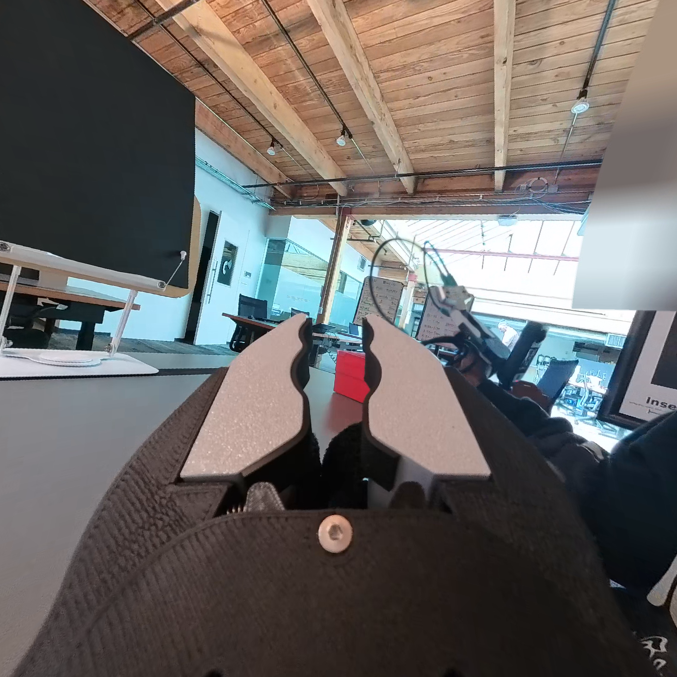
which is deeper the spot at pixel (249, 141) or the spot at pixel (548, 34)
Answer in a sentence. The spot at pixel (249, 141) is the farther one.
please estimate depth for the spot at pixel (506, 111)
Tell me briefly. Looks like 8.8 ft.
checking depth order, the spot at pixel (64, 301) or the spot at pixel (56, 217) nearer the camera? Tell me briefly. Going with the spot at pixel (56, 217).
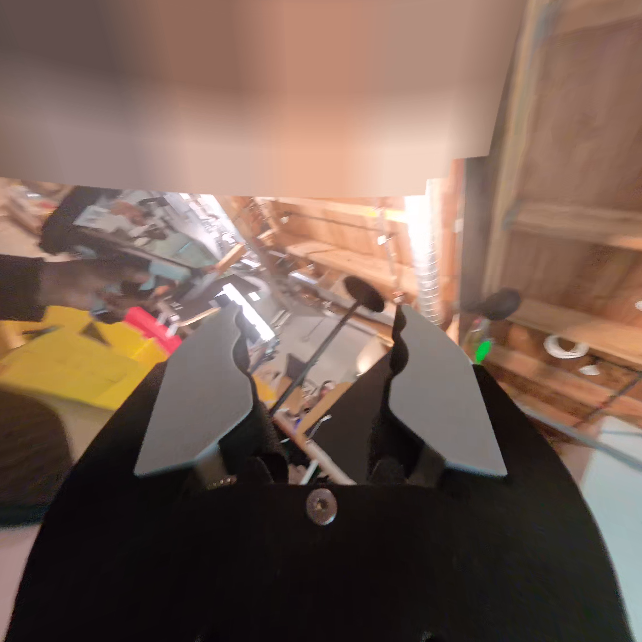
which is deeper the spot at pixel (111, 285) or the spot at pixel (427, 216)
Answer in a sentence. The spot at pixel (427, 216) is the farther one.
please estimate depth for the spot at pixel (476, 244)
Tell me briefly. Looks like 6.7 ft.
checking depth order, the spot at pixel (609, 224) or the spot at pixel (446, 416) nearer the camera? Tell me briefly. Going with the spot at pixel (446, 416).
